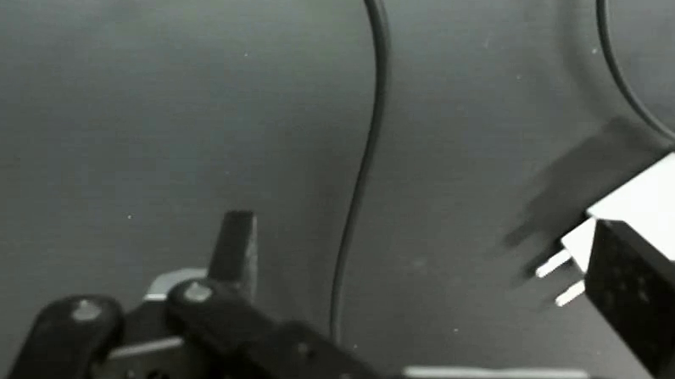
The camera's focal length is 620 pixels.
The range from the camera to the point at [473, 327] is 331 mm.
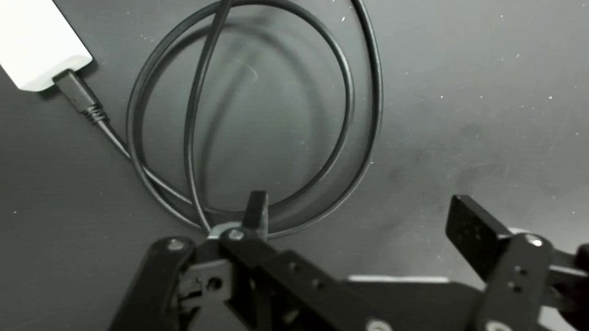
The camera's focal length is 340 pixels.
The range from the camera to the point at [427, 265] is 252 mm.
